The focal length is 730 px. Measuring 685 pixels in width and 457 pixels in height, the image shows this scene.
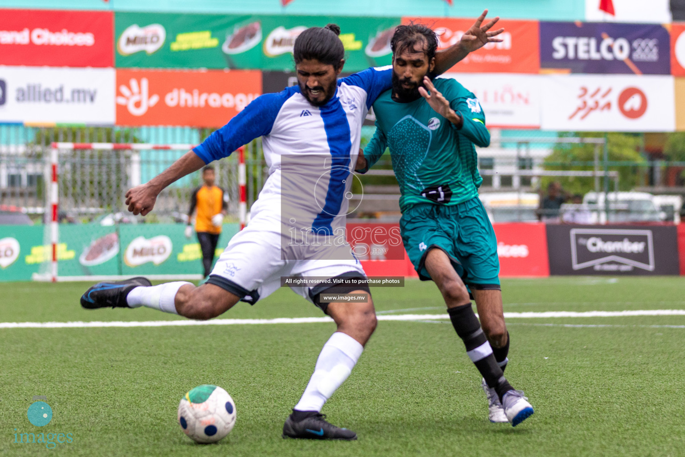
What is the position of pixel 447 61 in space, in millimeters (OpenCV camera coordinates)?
(554, -882, 3881)

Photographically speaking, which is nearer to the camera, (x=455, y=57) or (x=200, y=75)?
(x=455, y=57)

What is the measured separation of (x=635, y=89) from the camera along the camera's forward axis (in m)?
16.6

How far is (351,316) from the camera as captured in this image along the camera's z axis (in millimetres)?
3457

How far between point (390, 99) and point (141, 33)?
42.8ft

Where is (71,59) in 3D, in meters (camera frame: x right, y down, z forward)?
(-5.65, -3.53, 15.28)

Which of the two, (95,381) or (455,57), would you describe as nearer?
(455,57)

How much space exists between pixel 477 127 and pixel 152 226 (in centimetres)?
1161

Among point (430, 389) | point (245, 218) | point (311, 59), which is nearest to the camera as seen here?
point (311, 59)

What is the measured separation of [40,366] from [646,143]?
48.9 metres

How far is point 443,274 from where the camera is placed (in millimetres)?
3611

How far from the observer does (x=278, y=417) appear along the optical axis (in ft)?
12.4

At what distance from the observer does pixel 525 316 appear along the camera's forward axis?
8188 millimetres

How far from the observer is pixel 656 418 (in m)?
3.62

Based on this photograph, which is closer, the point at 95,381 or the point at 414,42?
the point at 414,42

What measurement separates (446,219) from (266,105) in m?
1.11

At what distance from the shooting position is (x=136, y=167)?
49.9ft

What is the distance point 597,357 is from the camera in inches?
217

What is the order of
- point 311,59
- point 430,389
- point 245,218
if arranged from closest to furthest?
point 311,59 < point 430,389 < point 245,218

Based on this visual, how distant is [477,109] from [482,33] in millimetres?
516

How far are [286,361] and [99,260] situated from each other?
9765 millimetres

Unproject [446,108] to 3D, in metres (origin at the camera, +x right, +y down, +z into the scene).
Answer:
(0.50, -0.58, 3.54)

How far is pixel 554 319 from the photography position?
794 cm
